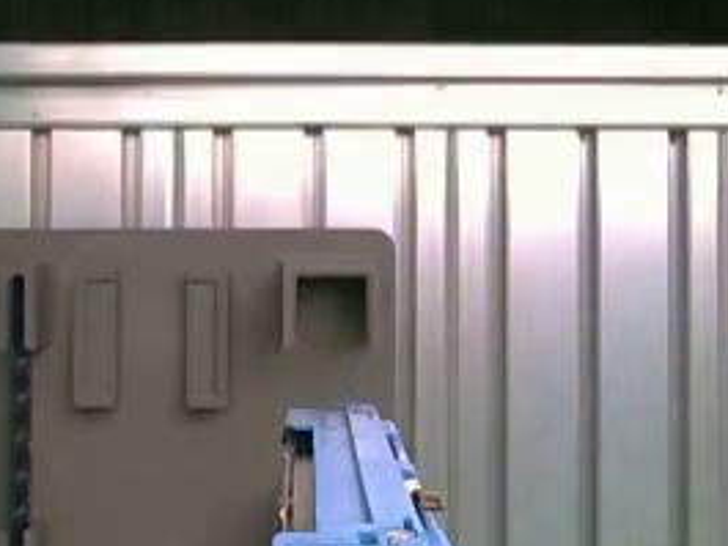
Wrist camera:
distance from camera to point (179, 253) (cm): 45.8
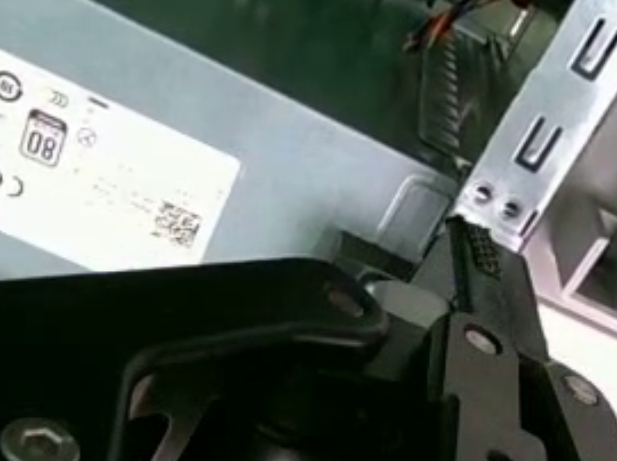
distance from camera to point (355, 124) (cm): 20.6
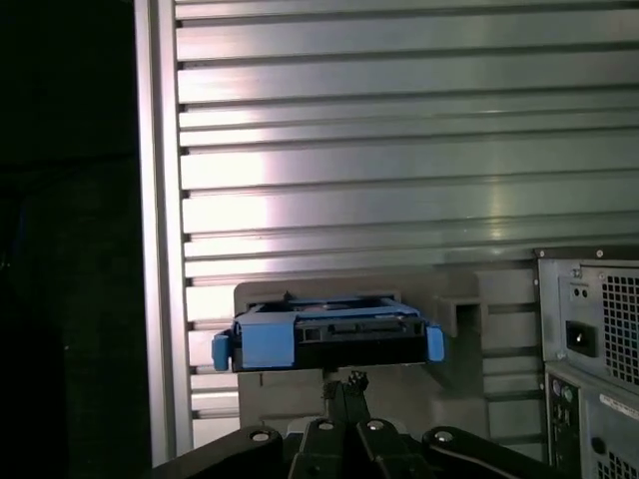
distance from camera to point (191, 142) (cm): 36.2
